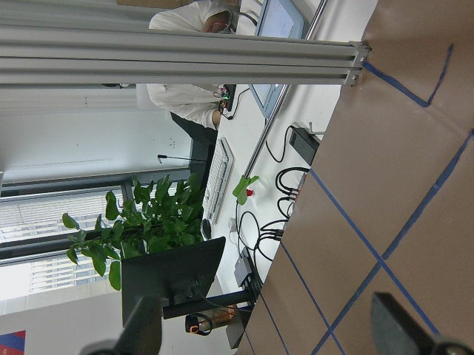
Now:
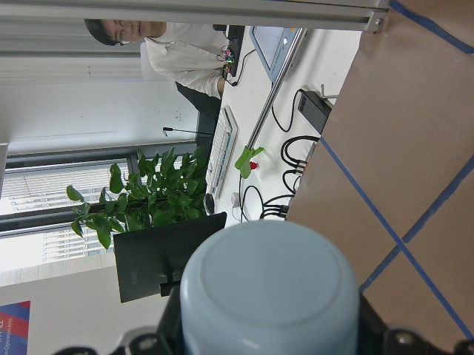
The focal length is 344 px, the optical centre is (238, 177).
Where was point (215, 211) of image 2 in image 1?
[213, 236]
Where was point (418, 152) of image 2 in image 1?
[390, 183]
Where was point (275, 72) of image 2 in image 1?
[268, 110]
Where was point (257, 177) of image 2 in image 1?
[253, 203]
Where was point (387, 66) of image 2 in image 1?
[363, 113]
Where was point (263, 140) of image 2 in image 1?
[258, 169]
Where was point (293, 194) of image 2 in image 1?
[287, 219]
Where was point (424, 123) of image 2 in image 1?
[393, 160]
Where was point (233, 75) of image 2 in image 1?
[229, 110]
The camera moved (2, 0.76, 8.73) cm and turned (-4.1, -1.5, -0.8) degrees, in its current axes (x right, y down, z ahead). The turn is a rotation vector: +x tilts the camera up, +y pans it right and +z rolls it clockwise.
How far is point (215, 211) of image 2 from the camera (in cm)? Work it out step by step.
In image 1: (213, 236)
Lens distortion: small
Corrected for the turn = (213, 236) rotated by (4.1, 1.5, 0.8) degrees = (222, 211)
Shift in x = 222 − 215 = 7 px, too small to triangulate
Depth by eye ≈ 158.8 cm
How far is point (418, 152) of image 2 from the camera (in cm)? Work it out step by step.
In image 1: (390, 183)
Lens distortion: small
Corrected for the turn = (390, 183) rotated by (4.1, 1.5, 0.8) degrees = (401, 161)
Shift in x = 401 − 418 = -17 px
Pixels from centre = 401 − 238 = 163 px
Depth = (focal length × move right − pixels from centre × move ahead) / shift = (344 × 2 − 163 × 8.73) / (-17) = (688 − 1422.99) / (-17) = -734.99 / (-17) = 43.2 cm
